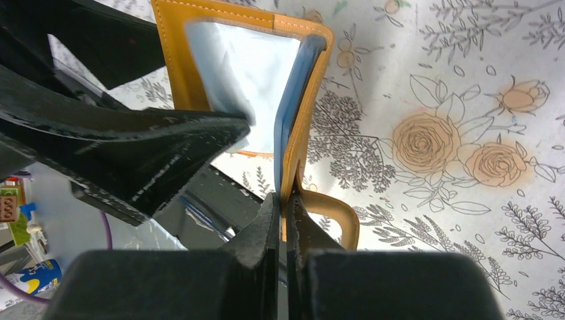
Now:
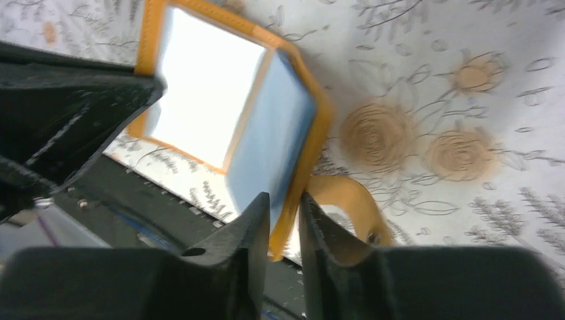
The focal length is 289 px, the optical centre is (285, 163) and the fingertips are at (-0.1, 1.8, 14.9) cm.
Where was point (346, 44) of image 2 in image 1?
[409, 61]
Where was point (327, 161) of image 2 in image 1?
[377, 158]
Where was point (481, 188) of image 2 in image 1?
[515, 194]
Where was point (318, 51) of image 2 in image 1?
[383, 65]
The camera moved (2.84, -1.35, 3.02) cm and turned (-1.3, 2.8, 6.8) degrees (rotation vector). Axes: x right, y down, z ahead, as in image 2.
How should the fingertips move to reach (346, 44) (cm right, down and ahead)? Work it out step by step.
Same point in image 1: (409, 61)
Lens distortion: small
With the camera's turn undone = (409, 61) rotated by (1.3, -2.8, -6.8) degrees = (381, 42)
Disparity in x = 381 − 346 = 35 px
Pixels from centre = 381 − 285 = 96 px
Depth = (focal length × move right − pixels from centre × move ahead) ÷ disparity = (289 × 2.84 − 96 × 3.02) ÷ 35 = (820.76 − 289.92) ÷ 35 = 530.84 ÷ 35 = 15.2 cm
Right of the camera = (x − centre x) × depth ÷ focal length = (346 − 285) × 15.2 ÷ 289 = 3.2 cm
Down from the camera = (y − centre y) × depth ÷ focal length = (44 − 163) × 15.2 ÷ 289 = -6.3 cm
Offset = (right, down, depth) − fingertips = (3.2, -6.3, 15.2) − (-0.1, 1.8, 14.9) = (3.3, -8.1, 0.3) cm
Between the fingers? no
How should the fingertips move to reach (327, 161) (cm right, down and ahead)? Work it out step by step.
Same point in image 1: (377, 158)
Lens distortion: small
With the camera's turn undone = (377, 158) rotated by (1.3, -2.8, -6.8) degrees = (360, 142)
Disparity in x = 360 − 327 = 33 px
Pixels from centre = 360 − 285 = 75 px
Depth = (focal length × move right − pixels from centre × move ahead) ÷ disparity = (289 × 2.84 − 75 × 3.02) ÷ 33 = (820.76 − 226.5) ÷ 33 = 594.26 ÷ 33 = 18.0 cm
Right of the camera = (x − centre x) × depth ÷ focal length = (327 − 285) × 18.0 ÷ 289 = 2.6 cm
Down from the camera = (y − centre y) × depth ÷ focal length = (161 − 163) × 18.0 ÷ 289 = -0.1 cm
Offset = (right, down, depth) − fingertips = (2.6, -0.1, 18.0) − (-0.1, 1.8, 14.9) = (2.7, -1.9, 3.1) cm
Between the fingers? no
